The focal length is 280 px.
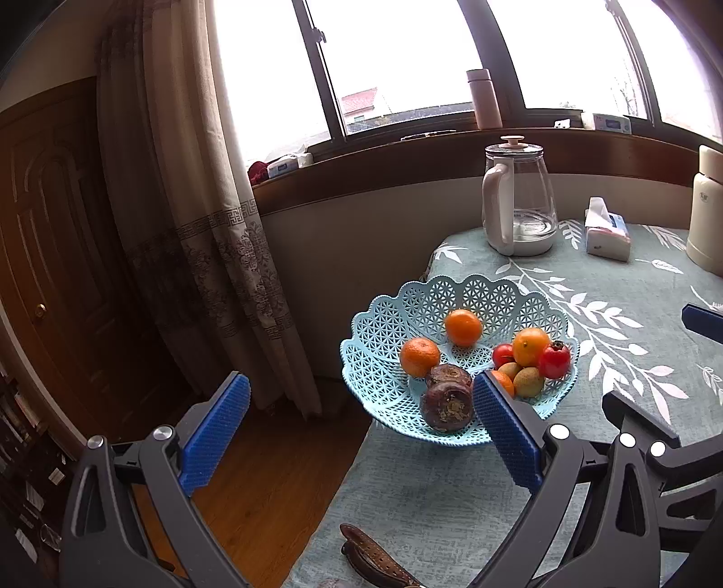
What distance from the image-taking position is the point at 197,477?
0.06 m

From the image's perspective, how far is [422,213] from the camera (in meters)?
0.69

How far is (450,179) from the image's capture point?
0.62m

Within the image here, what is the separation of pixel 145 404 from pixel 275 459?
2.920ft

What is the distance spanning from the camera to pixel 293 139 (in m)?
0.83

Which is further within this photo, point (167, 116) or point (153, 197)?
point (153, 197)

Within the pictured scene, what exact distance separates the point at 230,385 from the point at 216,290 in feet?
3.04

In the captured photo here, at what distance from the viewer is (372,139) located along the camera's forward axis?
74.4 centimetres

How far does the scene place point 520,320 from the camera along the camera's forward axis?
0.860ft

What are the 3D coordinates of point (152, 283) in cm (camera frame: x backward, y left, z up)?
(-103.4, 96.4, 6.0)

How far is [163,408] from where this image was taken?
1243 mm

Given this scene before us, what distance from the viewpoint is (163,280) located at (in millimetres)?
1027

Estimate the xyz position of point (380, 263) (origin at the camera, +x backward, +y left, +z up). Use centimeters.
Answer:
(-80.8, -6.2, 9.8)

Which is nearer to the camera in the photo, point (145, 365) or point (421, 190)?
point (421, 190)

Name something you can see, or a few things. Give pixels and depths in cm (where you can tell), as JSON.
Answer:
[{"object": "cream flask", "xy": [706, 213]}, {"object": "light blue lattice fruit bowl", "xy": [383, 317], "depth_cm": 30.3}, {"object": "tissue pack", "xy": [605, 226]}, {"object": "glass kettle", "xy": [517, 199]}, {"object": "brown strap", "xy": [374, 561]}]

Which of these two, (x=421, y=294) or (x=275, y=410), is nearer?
(x=421, y=294)

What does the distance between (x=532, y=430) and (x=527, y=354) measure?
0.513 feet

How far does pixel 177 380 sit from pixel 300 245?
120.7 cm
